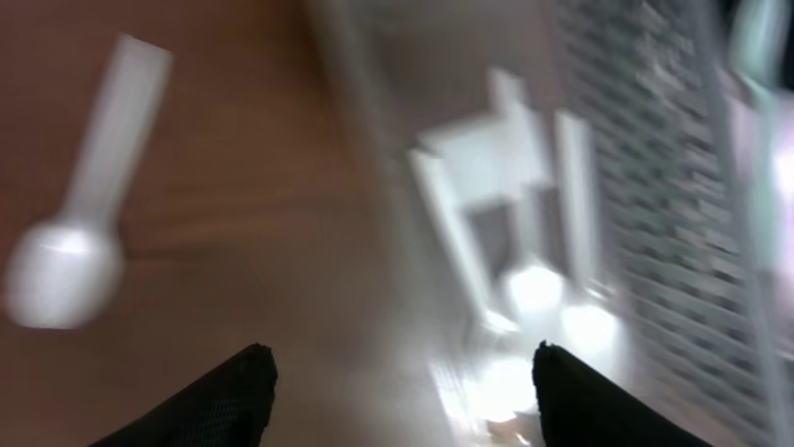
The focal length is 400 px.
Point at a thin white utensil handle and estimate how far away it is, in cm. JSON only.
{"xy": [128, 101], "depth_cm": 22.1}
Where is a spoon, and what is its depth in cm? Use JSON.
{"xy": [67, 261], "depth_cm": 22.2}
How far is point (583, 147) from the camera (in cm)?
22.4
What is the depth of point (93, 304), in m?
0.236
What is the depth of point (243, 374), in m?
0.078
